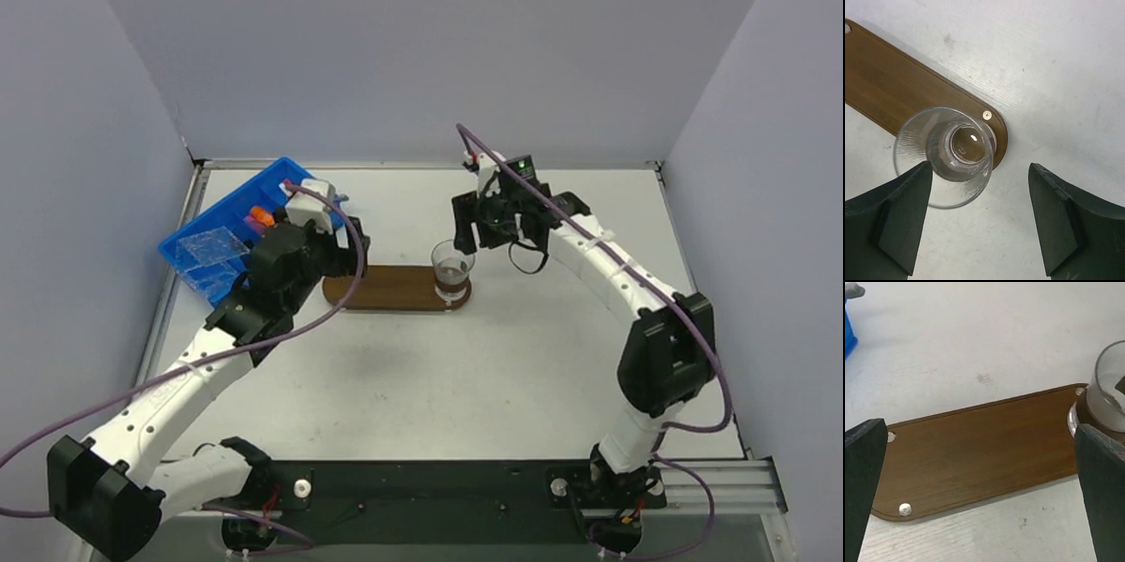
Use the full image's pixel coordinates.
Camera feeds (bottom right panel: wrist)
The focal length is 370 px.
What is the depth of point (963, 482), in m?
0.37
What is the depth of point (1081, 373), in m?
0.48
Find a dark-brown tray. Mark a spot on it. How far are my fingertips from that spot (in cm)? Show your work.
Where the fingertips would meet: at (978, 430), depth ≈ 14.9 cm
Dark-brown tray: at (985, 457), depth ≈ 38.8 cm
Ahead = object depth − fingertip depth = 38.8 − 14.9 = 23.9 cm
Right of the fingertips ≈ -0.1 cm
Down from the fingertips ≈ 5.6 cm
Straight-line distance = √(ahead² + right² + down²) = √(23.9² + (-0.1)² + 5.6²) = 24.5 cm
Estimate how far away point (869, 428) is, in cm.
13.2
